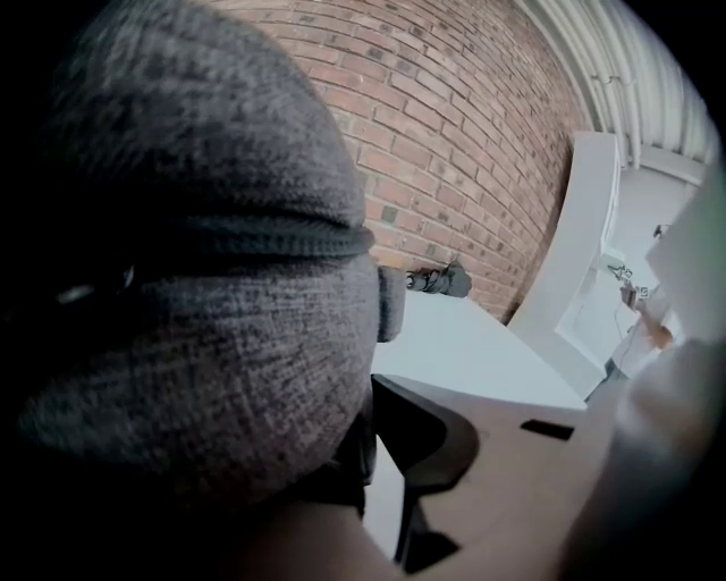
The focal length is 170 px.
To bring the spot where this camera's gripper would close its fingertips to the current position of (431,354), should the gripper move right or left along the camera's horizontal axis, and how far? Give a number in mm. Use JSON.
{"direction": "right", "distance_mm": 103}

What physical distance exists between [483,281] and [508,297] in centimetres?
34.7

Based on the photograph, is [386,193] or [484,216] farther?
[484,216]

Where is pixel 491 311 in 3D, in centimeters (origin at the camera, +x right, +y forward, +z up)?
(72.1, 82.0, -11.5)

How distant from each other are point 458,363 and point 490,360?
0.317 feet

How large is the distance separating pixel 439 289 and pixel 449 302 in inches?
1.93

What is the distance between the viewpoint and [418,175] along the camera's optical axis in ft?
1.300

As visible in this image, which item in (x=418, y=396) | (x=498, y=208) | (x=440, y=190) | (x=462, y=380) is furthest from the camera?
(x=498, y=208)

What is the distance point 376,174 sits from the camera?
372mm

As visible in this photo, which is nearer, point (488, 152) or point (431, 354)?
point (431, 354)

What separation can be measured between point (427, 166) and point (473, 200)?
21.4 cm

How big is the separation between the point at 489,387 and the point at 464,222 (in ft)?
1.644

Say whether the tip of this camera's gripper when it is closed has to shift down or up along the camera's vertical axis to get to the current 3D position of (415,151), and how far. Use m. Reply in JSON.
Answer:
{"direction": "up", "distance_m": 0.417}

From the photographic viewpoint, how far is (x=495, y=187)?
46.8 centimetres

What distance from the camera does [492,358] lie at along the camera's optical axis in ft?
0.930

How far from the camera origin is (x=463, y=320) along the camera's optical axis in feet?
1.300

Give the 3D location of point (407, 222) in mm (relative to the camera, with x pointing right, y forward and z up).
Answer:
(129, 456, 192)

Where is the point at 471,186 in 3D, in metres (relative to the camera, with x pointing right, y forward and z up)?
(0.350, 0.447, 0.335)

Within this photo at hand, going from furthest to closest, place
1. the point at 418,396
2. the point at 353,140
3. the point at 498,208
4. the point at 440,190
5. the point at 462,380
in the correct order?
the point at 498,208 > the point at 440,190 > the point at 353,140 > the point at 462,380 > the point at 418,396

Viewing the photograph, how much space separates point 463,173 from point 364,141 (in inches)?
12.48

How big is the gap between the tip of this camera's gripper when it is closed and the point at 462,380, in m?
0.195

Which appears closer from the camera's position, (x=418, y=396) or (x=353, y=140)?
(x=418, y=396)

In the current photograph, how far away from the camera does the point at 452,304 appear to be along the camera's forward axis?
0.466 metres

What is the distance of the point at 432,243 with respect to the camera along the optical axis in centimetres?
50.9

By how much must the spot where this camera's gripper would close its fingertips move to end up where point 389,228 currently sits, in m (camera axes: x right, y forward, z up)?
(0.067, 0.341, 0.224)

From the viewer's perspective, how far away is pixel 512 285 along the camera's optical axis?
0.773 m

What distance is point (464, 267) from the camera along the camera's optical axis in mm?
598
